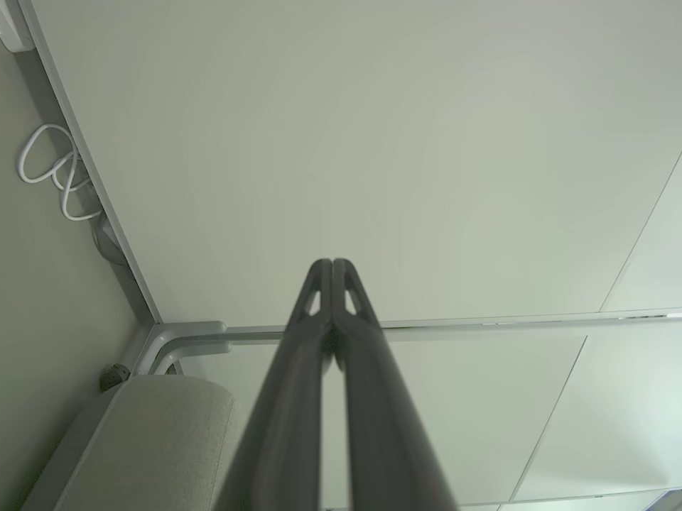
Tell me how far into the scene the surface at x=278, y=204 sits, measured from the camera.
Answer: 733 millimetres
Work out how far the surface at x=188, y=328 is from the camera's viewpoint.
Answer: 932 millimetres
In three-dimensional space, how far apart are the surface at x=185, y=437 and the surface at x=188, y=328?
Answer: 386 millimetres
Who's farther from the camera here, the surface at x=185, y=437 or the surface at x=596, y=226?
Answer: the surface at x=596, y=226
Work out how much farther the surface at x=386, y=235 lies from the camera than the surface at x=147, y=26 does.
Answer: 238 millimetres
